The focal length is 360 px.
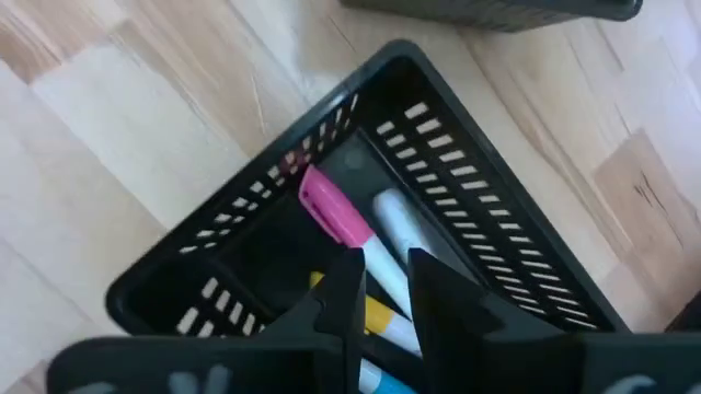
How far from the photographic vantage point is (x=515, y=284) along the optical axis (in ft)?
0.51

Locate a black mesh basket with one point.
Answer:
(460, 187)

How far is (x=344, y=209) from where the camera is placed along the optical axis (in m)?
0.14

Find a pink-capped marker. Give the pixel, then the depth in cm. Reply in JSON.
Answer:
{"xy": [351, 236], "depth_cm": 14.4}

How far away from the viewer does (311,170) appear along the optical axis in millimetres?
141

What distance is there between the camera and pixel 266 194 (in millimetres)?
126

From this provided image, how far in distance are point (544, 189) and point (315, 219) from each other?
11.9cm

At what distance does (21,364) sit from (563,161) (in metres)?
0.25

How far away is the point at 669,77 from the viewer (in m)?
0.20

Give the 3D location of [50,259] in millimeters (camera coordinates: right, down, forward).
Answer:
(-115, 23, 135)

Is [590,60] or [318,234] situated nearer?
[318,234]

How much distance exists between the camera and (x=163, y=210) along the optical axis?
0.468ft

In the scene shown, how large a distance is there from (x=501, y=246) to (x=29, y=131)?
0.611 ft

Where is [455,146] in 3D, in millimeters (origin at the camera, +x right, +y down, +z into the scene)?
(35, -18, 120)

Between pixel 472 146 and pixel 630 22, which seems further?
pixel 630 22

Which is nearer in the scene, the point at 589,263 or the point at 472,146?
the point at 472,146

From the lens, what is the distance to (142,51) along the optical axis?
139mm

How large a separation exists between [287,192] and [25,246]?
0.10 m

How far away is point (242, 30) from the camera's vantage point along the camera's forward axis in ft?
0.48
